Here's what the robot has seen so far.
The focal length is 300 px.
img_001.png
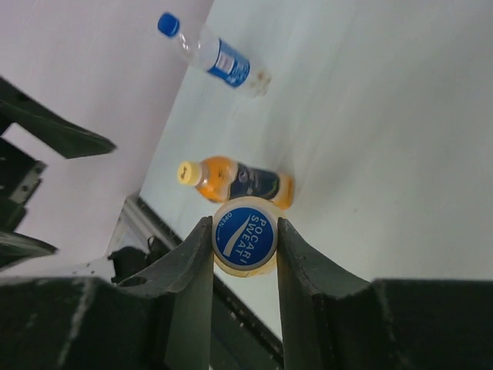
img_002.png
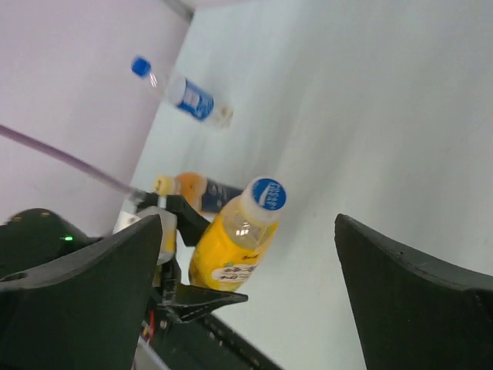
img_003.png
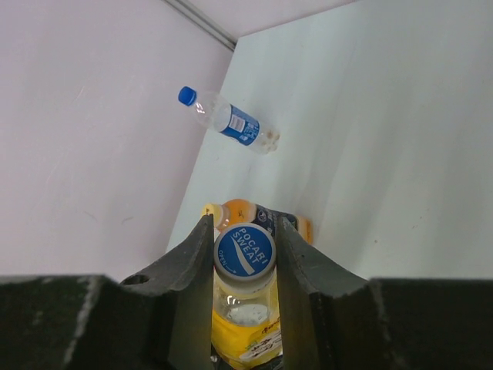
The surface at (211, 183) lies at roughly 0.806 metres from the camera.
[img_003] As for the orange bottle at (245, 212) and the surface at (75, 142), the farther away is the surface at (75, 142).
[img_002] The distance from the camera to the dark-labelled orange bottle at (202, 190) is 0.454 metres.
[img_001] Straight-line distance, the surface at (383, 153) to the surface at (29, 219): 0.828 metres.
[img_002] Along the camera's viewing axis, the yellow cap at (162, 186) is 0.414 metres out.
